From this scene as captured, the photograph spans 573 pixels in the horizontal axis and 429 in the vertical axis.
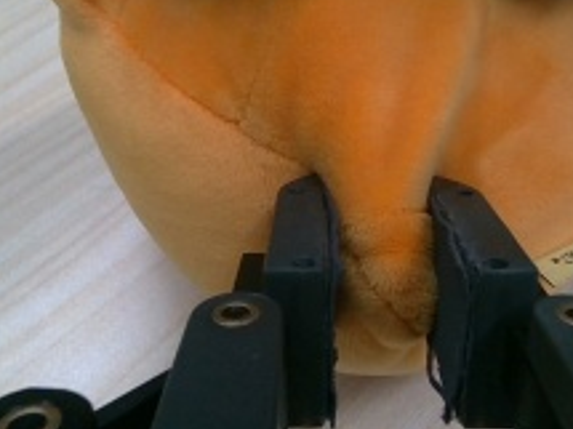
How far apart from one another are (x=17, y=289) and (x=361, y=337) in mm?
116

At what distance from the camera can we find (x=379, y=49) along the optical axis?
0.297 feet

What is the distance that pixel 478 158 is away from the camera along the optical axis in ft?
0.320

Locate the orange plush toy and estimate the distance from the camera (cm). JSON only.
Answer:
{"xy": [350, 78], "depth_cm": 9.0}

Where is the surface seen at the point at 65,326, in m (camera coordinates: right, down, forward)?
(-0.060, 0.031, 0.163)

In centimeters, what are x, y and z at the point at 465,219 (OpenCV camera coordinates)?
(2.6, 0.1, 8.4)

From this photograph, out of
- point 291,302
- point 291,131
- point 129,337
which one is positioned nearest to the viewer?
point 291,302

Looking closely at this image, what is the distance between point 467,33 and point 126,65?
5.7cm

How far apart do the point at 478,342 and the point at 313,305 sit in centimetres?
2.2

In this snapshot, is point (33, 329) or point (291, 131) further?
point (33, 329)

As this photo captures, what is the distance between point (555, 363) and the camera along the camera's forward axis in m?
0.062

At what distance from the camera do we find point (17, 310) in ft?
0.542

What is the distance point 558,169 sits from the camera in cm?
9.9

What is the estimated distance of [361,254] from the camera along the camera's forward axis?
89mm

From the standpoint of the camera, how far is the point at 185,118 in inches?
3.84

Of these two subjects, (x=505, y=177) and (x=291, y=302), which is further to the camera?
(x=505, y=177)

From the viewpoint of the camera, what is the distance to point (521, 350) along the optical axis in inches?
2.86

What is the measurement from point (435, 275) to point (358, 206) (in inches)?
0.63
